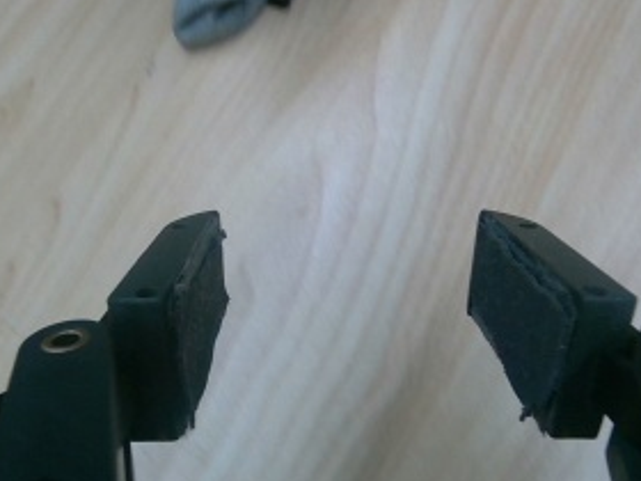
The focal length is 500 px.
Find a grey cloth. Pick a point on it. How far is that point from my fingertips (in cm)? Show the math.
Where the fingertips would meet: at (358, 265), depth ≈ 11.2 cm
Grey cloth: at (218, 5), depth ≈ 22.2 cm
Ahead = object depth - fingertip depth = 22.2 - 11.2 = 11.0 cm
Right of the fingertips ≈ -5.3 cm
Down from the fingertips ≈ -11.5 cm
Straight-line distance = √(ahead² + right² + down²) = √(11.0² + (-5.3)² + (-11.5)²) = 16.8 cm
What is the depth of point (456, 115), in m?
0.186
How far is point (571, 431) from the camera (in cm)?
8.2
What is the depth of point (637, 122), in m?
0.169
